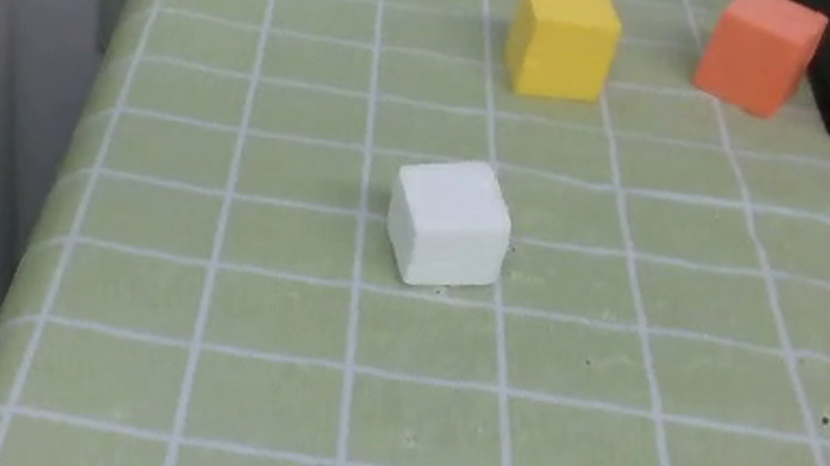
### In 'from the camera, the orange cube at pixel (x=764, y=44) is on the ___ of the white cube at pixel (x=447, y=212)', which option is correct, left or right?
right

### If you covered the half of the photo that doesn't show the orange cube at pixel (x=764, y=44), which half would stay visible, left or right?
right

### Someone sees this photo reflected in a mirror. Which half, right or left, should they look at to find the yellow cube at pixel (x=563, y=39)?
left

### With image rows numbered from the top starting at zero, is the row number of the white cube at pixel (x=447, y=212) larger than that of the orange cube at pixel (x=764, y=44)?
yes

